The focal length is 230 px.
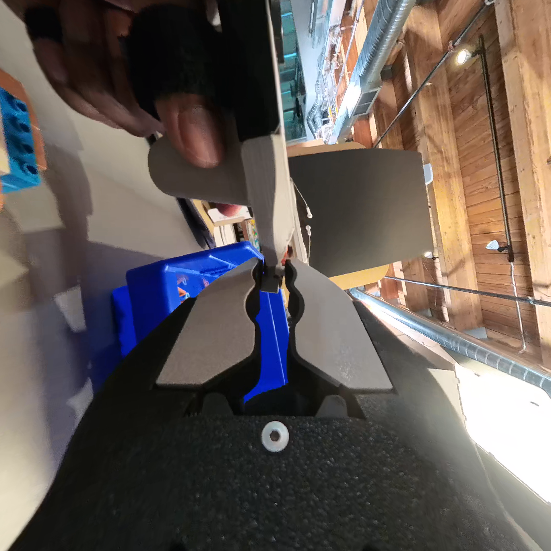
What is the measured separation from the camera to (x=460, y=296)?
3.22 metres

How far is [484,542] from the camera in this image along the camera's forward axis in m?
0.04

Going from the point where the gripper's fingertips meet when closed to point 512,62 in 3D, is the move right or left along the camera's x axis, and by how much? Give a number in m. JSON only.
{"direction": "right", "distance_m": 1.939}

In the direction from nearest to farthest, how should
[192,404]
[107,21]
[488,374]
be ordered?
[192,404] < [107,21] < [488,374]

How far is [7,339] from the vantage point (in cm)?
10.0

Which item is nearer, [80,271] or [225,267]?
[80,271]

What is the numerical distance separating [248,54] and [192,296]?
24.6 centimetres

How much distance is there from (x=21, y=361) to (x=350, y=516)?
14.2cm

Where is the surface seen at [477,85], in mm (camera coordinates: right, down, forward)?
(2283, -2150, 2614)

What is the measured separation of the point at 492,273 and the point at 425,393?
3939 millimetres

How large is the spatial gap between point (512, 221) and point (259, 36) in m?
3.62

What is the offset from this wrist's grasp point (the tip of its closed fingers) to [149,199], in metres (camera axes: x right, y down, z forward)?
(-0.127, -0.068, 0.091)

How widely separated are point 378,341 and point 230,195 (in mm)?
79

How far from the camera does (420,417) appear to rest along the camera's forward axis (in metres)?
0.06

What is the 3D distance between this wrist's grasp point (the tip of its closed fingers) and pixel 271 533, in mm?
118

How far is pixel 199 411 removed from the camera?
6.2 cm

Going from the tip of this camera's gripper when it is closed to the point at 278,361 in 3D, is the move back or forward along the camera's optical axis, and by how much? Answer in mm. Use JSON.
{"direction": "forward", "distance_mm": 266}

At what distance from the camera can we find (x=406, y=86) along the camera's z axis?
3768 millimetres

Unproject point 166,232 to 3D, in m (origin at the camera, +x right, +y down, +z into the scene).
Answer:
(-0.120, -0.048, 0.256)

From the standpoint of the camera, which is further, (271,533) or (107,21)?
(107,21)

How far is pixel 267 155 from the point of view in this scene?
3.30 inches

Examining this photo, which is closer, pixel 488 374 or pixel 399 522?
pixel 399 522

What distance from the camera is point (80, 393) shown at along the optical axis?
0.13 meters

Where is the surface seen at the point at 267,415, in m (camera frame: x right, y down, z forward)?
(-0.004, 0.072, 0.119)

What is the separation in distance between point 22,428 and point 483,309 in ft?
14.08

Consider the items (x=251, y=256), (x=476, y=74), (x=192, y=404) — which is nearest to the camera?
(x=192, y=404)

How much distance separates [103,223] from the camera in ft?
0.55
